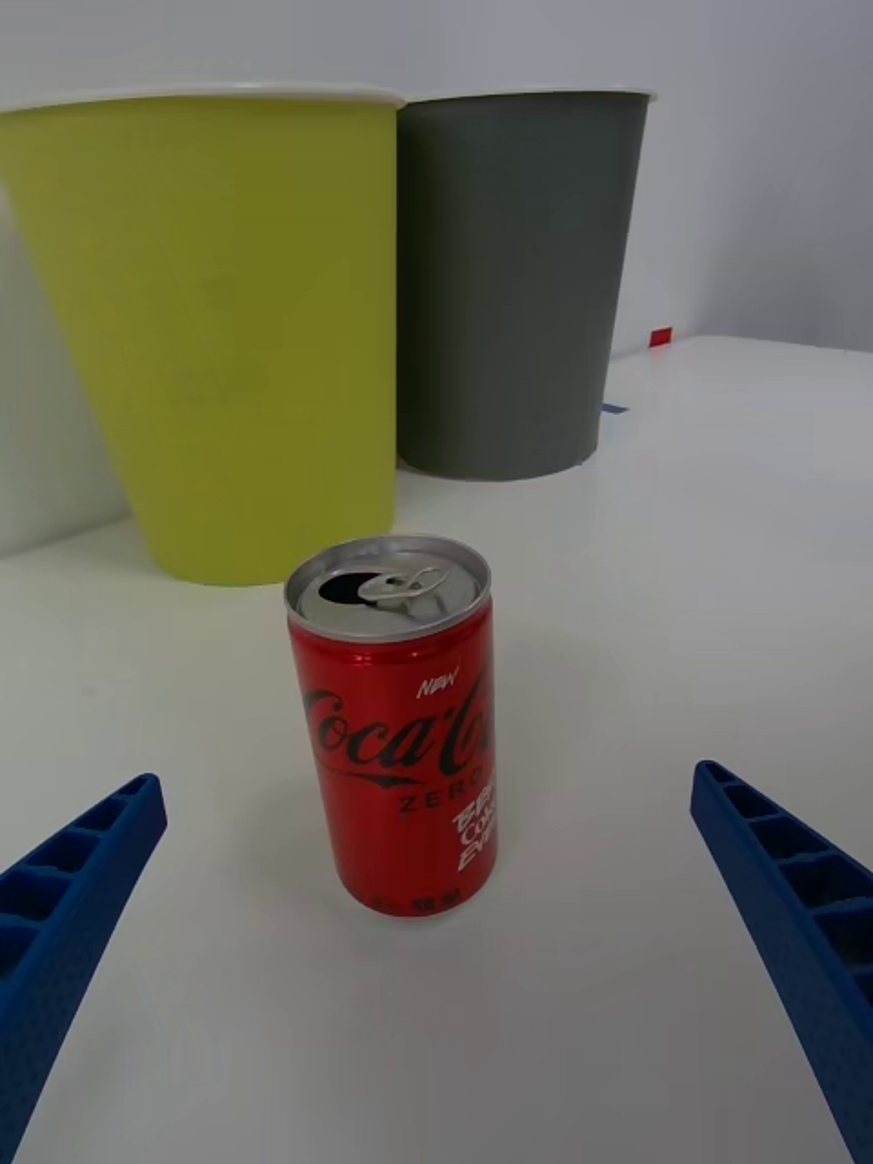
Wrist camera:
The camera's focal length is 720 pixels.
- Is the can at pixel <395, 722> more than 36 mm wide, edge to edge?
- Yes
